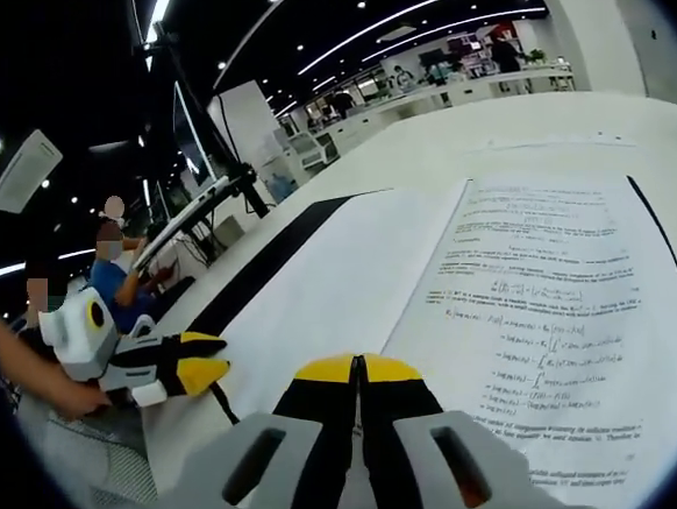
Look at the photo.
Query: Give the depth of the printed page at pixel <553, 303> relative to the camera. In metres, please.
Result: 0.088 metres
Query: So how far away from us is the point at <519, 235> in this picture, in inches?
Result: 5.3 inches
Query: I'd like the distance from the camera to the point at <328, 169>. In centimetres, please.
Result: 67.1 centimetres
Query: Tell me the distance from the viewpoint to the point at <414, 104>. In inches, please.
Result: 104.9 inches
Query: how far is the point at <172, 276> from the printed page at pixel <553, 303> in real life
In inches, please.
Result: 72.8 inches
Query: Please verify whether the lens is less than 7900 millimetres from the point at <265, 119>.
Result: yes
